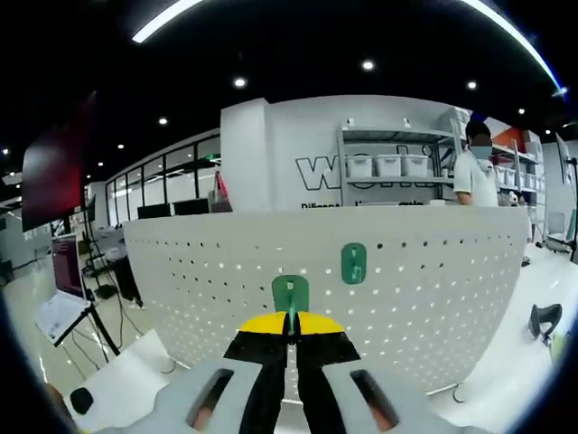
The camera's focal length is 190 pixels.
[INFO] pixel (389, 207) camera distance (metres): 0.16
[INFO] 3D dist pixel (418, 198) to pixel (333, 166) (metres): 1.28
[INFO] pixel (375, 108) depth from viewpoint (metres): 2.16
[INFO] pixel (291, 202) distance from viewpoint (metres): 2.65
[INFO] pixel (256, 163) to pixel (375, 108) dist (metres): 1.86
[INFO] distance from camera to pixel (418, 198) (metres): 2.20
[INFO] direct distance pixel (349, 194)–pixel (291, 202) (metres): 0.81
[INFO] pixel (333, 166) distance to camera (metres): 2.45
